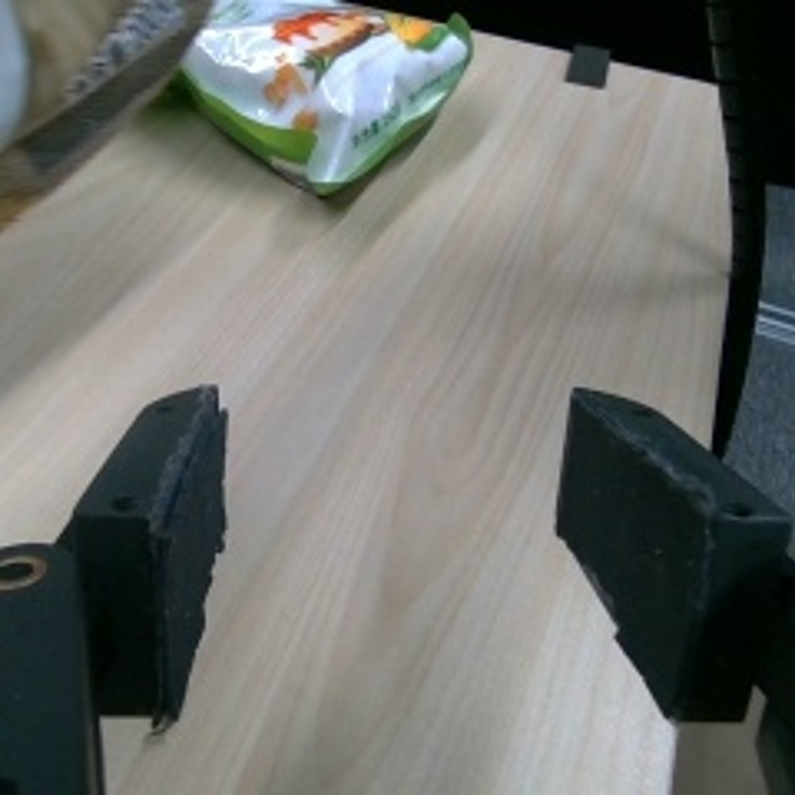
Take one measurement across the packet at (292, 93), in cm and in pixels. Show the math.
Actual span ≈ 10.7 cm
Opposite edges: (182, 81), (436, 109)
Apparent span = √((436 - 182)² + (109 - 81)²) = 256 px
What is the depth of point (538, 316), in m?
0.252
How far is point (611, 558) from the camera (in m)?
0.089
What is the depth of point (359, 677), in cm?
16.5
